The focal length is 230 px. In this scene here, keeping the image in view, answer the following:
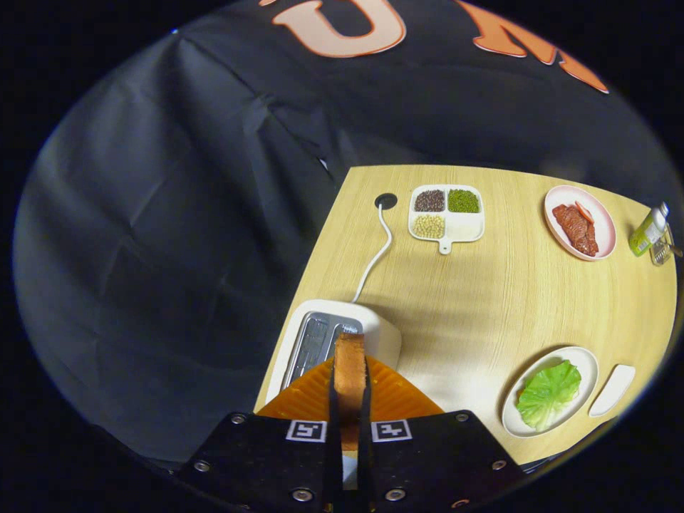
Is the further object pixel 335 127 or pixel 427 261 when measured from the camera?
pixel 335 127

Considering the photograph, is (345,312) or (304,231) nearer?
(345,312)

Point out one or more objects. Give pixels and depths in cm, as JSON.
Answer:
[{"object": "toaster", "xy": [380, 335], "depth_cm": 24.0}, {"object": "bread slice", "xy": [350, 371], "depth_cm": 10.7}]

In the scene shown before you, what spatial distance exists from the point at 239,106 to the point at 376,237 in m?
0.63

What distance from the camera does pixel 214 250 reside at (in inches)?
24.98

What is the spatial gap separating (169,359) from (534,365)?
90.0 cm

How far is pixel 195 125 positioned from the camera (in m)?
0.47

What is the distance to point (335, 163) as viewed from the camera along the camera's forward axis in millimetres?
829

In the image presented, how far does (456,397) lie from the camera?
272mm

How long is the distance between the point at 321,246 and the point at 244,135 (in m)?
0.49

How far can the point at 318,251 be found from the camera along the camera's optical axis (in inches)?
20.94

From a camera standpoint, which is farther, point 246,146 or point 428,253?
point 246,146

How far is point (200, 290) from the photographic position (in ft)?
1.99

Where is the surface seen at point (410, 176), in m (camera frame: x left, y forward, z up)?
(-0.172, 0.544, 0.235)

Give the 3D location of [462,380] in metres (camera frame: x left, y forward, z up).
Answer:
(-0.189, 0.284, -0.224)

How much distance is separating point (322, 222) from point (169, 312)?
69.0 centimetres

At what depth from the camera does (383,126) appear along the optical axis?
2.000 feet

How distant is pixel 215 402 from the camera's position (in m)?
0.63
